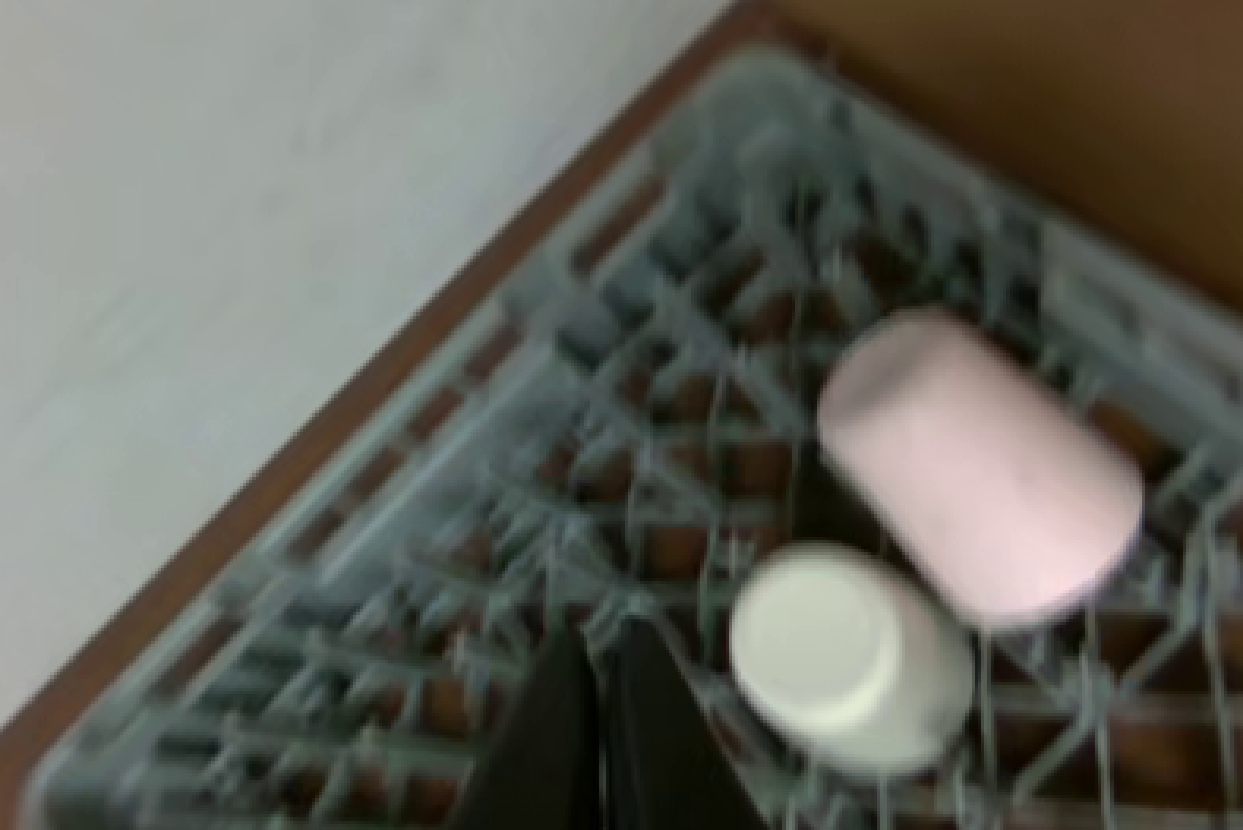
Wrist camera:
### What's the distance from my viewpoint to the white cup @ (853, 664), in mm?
The white cup @ (853, 664) sits about 328 millimetres away.

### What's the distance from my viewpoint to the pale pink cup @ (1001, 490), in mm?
The pale pink cup @ (1001, 490) sits about 311 millimetres away.

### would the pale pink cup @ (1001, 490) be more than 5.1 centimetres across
Yes.

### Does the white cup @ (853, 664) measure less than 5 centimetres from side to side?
No.

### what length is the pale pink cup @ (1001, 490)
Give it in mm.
close to 103 millimetres

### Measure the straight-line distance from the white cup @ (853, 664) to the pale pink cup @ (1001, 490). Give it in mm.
Somewhere around 73 millimetres.

